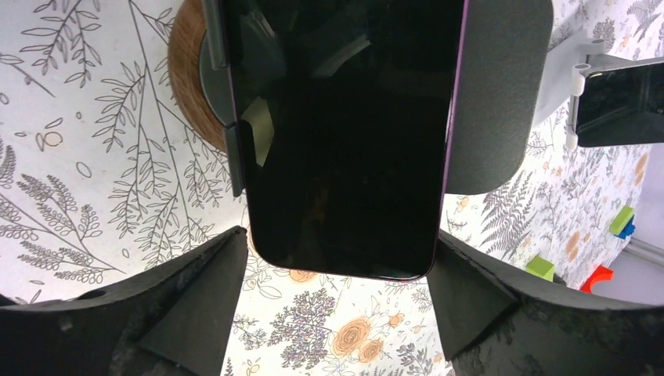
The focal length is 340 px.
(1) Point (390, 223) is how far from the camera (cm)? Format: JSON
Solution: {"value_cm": 11.8}
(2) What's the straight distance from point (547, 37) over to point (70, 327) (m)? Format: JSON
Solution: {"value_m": 0.127}
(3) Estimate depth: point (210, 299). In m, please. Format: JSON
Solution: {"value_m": 0.109}
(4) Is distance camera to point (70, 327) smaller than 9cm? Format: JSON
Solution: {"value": true}
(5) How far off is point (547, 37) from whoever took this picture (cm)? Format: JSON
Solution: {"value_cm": 9.4}
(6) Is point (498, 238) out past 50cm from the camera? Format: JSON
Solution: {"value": false}
